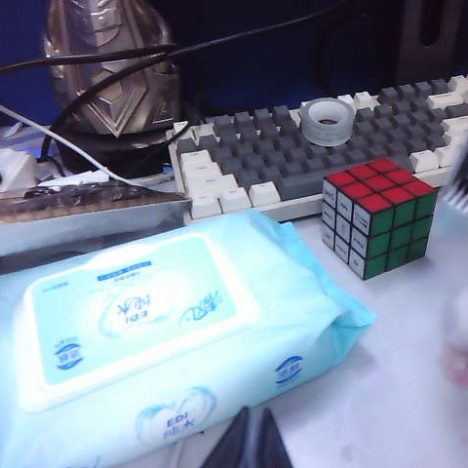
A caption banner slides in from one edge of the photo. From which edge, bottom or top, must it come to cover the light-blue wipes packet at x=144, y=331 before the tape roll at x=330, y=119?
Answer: Bottom
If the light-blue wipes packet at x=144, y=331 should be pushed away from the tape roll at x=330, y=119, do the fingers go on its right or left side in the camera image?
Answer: Right
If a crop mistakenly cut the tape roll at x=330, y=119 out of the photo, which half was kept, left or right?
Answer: Left
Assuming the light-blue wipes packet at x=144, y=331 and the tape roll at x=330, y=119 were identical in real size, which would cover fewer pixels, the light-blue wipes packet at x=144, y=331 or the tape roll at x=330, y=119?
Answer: The tape roll
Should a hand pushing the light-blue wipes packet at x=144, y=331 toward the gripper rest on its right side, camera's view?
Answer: No
